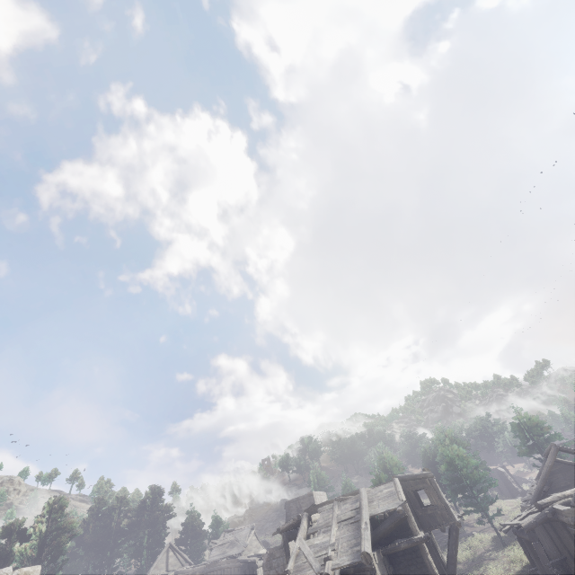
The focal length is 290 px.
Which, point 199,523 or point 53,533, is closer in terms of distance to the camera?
point 53,533

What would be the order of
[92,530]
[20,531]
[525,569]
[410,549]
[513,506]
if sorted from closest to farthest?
[410,549]
[525,569]
[20,531]
[513,506]
[92,530]

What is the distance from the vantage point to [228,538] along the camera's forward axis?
39.9m

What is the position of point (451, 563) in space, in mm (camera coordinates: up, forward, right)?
(-16156, 16812, 9588)

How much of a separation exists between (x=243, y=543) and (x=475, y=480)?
98.1 feet

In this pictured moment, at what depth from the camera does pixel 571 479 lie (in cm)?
2597

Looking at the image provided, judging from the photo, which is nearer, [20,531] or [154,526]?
[20,531]

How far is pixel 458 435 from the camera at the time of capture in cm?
7981

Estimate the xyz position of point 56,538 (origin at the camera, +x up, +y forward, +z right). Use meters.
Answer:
(-30.05, 34.41, -27.69)

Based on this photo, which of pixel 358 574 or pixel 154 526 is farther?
pixel 154 526

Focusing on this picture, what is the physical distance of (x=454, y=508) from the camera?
48562 millimetres

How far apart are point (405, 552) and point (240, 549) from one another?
29.0 meters

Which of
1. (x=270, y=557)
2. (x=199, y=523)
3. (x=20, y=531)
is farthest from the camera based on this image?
(x=199, y=523)

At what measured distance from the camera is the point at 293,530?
22.3 meters

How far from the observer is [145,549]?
167 ft

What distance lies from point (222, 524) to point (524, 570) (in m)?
67.2

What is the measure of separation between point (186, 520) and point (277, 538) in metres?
22.2

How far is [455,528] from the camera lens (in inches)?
688

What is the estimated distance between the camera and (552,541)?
21312mm

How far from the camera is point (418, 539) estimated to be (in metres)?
15.8

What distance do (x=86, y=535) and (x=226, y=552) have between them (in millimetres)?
30676

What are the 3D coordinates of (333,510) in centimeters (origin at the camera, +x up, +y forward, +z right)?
(-1513, 1948, 314)

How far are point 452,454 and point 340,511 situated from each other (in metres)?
21.6
